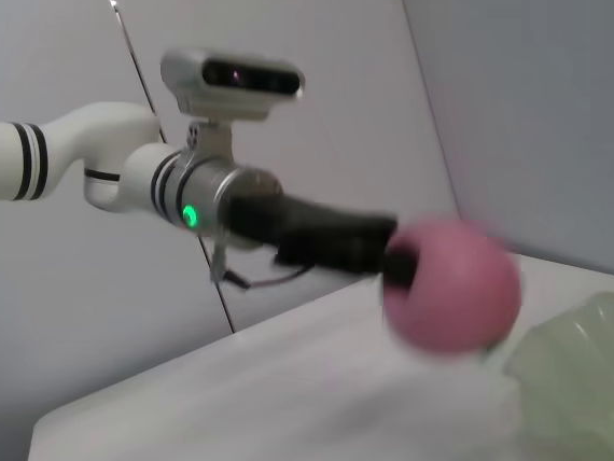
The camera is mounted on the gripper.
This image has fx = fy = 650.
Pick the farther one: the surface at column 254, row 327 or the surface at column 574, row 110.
The surface at column 254, row 327.
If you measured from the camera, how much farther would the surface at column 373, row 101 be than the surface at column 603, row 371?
42.9 cm.
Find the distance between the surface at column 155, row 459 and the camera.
59.6 cm.
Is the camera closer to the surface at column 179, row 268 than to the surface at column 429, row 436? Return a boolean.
False
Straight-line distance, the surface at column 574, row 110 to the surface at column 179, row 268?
50.5 cm.
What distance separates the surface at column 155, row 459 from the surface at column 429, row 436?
25.3 cm.
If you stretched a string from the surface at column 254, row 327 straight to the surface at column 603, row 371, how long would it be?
47.8 cm.
